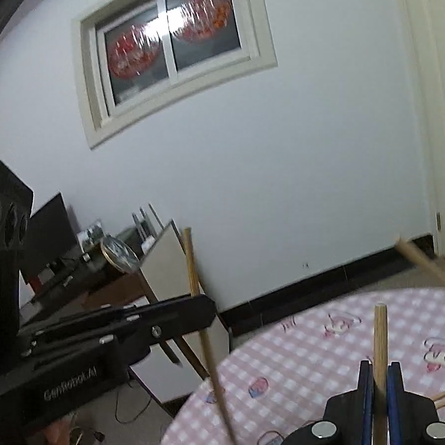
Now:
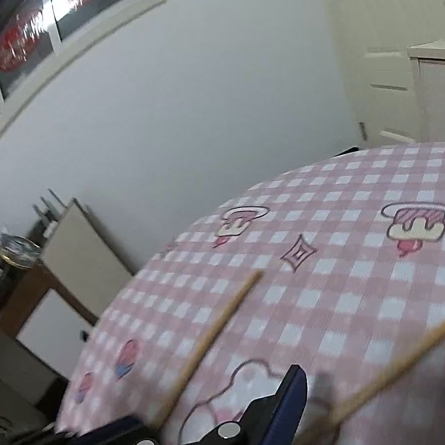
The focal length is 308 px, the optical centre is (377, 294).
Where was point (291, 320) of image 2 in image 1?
hidden
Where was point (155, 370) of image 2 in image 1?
[281, 399]
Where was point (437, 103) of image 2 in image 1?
out of view
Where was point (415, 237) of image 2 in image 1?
[437, 362]
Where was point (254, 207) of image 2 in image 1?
[351, 316]
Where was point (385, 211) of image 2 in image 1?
[426, 342]
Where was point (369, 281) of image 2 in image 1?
[408, 381]
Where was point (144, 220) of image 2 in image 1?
[231, 258]
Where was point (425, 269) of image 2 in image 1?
[437, 382]
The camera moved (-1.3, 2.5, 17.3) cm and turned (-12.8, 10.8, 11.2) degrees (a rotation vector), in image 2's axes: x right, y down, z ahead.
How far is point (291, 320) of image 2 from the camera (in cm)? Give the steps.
Match in image 1: hidden, so can't triangulate
Estimated depth ~ 15.8 cm
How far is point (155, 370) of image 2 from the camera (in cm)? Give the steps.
Match in image 1: (281, 399)
Lens distortion: too large to triangulate
Estimated depth ~ 15.3 cm
